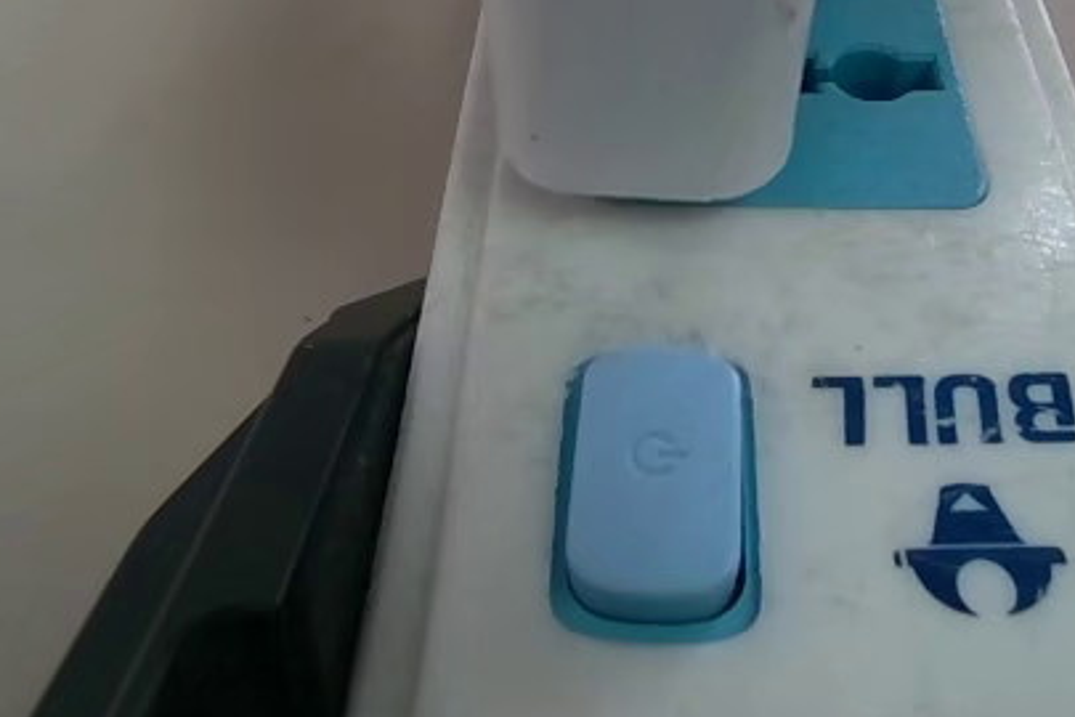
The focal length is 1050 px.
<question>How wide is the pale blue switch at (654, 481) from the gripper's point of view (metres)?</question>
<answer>0.012 m.</answer>
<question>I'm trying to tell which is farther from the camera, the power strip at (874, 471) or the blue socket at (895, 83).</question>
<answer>The blue socket.</answer>
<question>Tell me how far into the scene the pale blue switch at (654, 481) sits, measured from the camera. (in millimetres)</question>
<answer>70 mm.</answer>
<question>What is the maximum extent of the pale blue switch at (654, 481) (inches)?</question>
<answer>0.7 in.</answer>
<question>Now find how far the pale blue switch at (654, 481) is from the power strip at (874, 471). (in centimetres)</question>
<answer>1.6 cm.</answer>
